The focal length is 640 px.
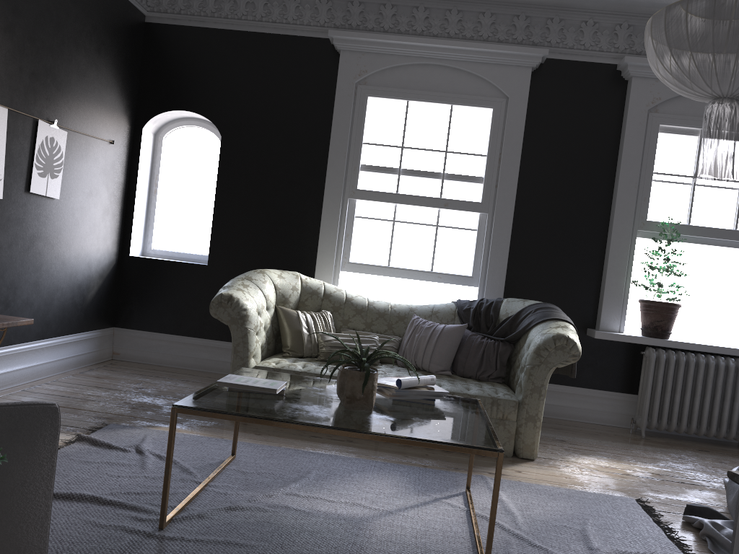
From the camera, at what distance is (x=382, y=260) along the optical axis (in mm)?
6344

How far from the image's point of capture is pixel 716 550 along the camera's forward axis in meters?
3.33

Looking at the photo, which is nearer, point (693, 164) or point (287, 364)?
point (287, 364)

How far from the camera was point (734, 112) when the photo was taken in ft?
9.65

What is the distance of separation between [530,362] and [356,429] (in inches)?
90.2

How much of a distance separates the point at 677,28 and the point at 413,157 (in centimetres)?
352

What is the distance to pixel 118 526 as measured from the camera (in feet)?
9.15

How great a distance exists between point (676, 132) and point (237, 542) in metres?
5.41

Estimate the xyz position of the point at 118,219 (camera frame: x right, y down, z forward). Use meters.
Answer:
(-2.53, -0.71, 6.46)

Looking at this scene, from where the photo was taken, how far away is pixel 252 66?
643cm

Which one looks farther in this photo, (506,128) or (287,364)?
(506,128)

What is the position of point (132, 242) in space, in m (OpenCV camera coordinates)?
(-2.45, -0.49, 6.62)

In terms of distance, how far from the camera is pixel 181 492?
3265mm

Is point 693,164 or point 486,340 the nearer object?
point 486,340

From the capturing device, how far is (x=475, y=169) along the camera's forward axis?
6.19 m

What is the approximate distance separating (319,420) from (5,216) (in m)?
3.31

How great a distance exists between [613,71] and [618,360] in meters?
2.79

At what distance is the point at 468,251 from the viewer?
627 centimetres

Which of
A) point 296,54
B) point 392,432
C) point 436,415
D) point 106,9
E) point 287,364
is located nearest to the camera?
point 392,432

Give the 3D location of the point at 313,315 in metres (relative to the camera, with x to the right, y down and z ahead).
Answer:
(-0.48, 0.22, 5.48)

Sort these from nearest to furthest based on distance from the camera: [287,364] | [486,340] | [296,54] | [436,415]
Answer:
[436,415] < [287,364] < [486,340] < [296,54]

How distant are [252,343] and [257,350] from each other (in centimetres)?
11

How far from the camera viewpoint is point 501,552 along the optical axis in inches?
118
